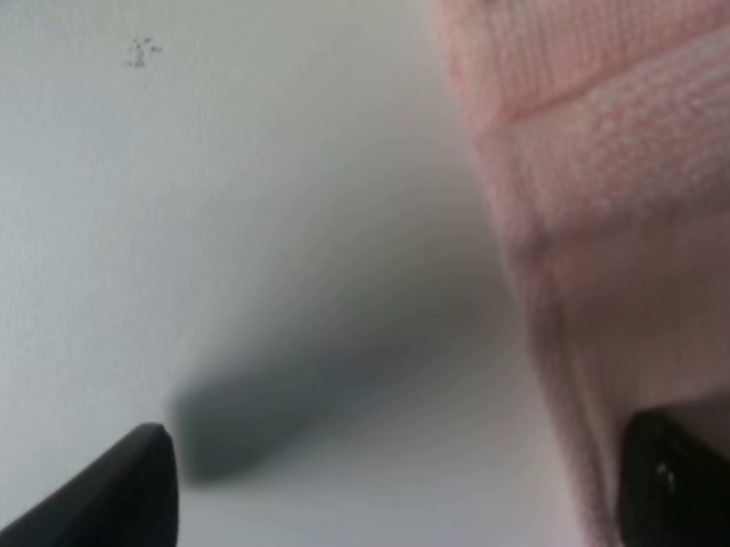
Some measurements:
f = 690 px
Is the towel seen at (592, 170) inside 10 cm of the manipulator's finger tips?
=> Yes.
